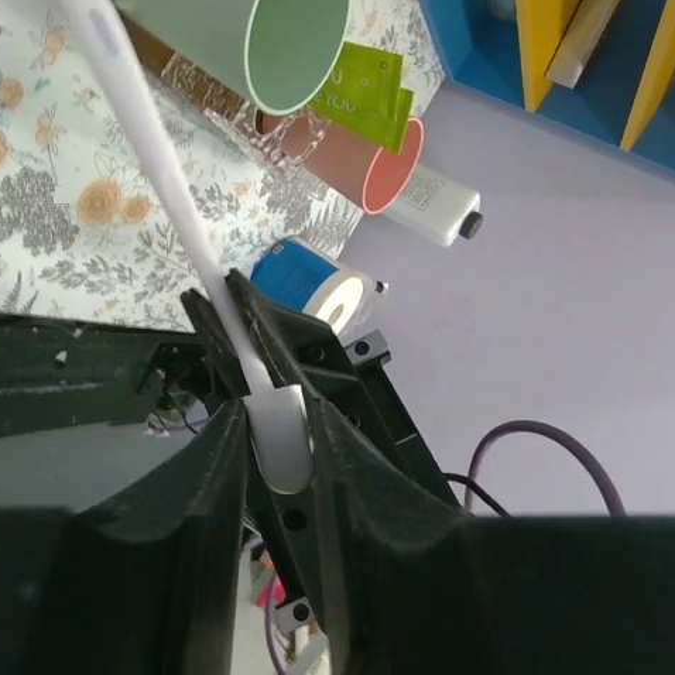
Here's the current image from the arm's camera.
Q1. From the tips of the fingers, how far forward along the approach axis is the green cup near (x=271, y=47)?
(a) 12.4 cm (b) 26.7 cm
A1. (b) 26.7 cm

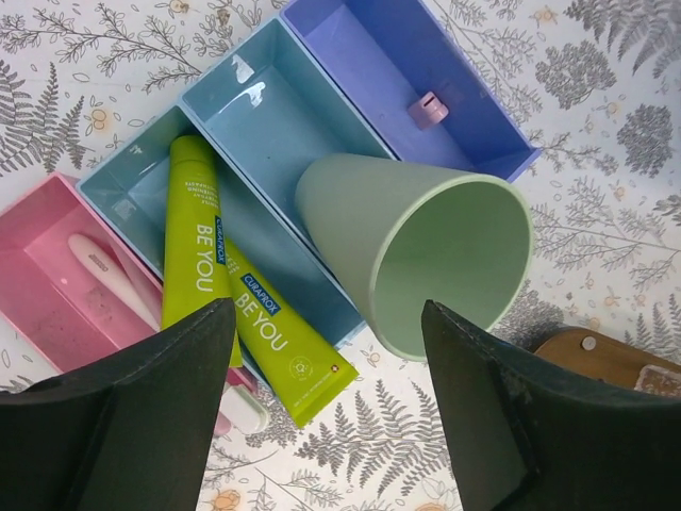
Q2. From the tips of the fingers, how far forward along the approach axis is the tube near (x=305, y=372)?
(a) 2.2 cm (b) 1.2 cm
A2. (a) 2.2 cm

